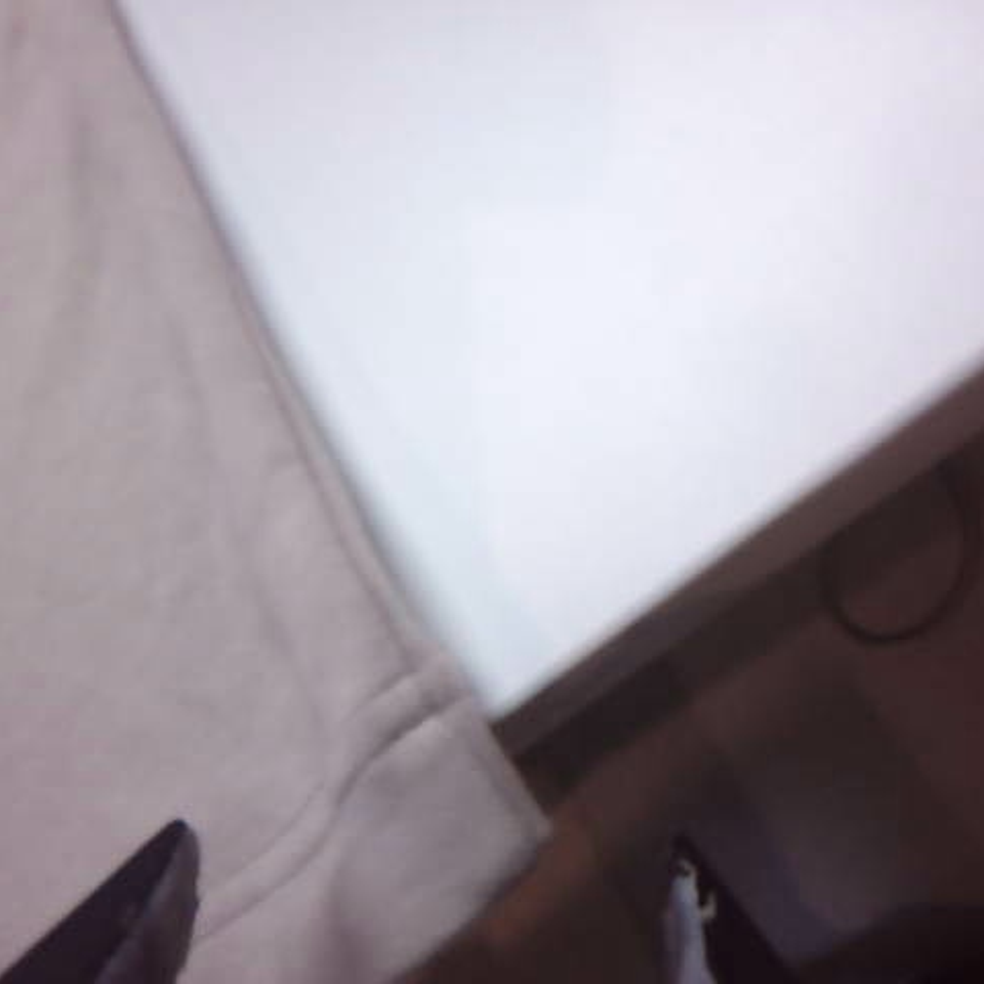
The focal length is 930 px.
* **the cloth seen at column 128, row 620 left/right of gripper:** Left
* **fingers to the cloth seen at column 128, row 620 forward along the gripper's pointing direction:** 57 millimeters
